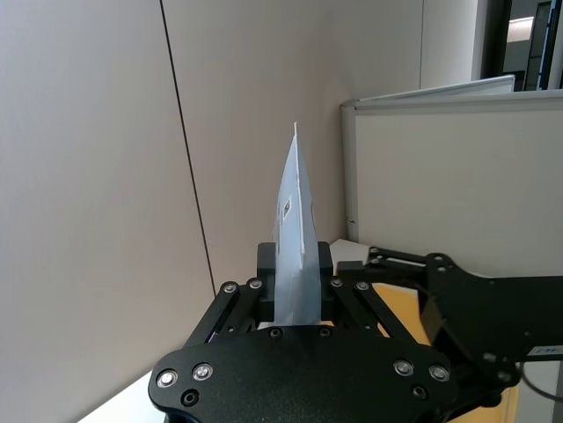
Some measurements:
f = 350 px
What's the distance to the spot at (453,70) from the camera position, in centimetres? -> About 138.3 centimetres.
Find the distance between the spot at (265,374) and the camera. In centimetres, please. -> That's 11.6 centimetres.
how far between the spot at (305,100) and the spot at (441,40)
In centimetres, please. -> They're about 79.5 centimetres apart.
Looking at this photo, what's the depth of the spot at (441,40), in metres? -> 1.206 metres or so.
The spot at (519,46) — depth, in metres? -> Around 2.067 metres.
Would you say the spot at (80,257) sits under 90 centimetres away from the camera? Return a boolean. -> True
